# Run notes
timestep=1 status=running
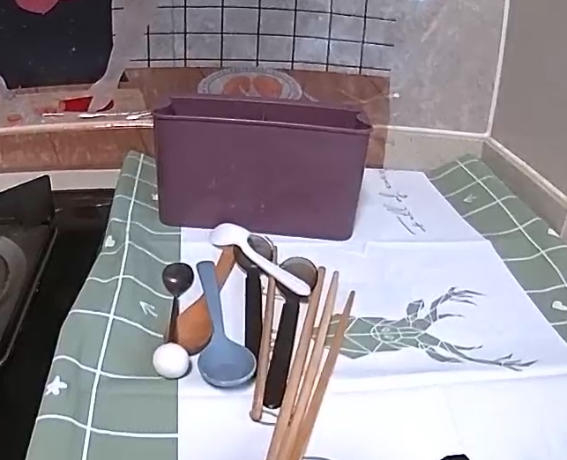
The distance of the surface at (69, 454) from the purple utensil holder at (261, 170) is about 0.291 m.
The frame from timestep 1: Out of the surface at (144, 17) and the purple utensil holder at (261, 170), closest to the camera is the purple utensil holder at (261, 170).
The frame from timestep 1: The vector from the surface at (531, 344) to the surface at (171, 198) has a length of 0.328 m.
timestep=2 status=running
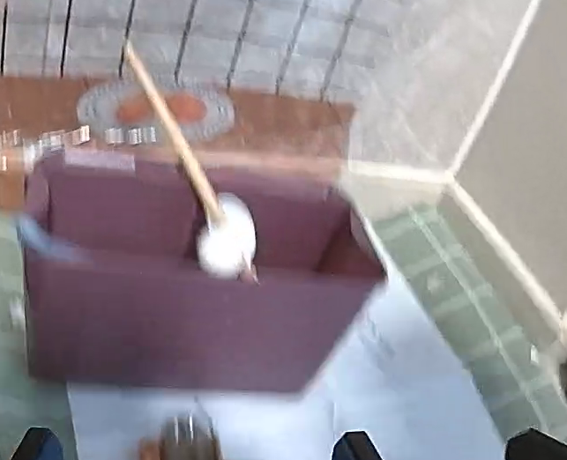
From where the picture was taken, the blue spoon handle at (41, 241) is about 0.222 m away.
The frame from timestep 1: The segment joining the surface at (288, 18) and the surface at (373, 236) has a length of 0.263 m.
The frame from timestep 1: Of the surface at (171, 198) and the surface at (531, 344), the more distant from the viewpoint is the surface at (171, 198).
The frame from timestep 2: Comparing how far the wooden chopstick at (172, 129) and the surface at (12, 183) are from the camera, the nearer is the wooden chopstick at (172, 129).
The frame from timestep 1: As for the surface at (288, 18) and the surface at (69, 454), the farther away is the surface at (288, 18).
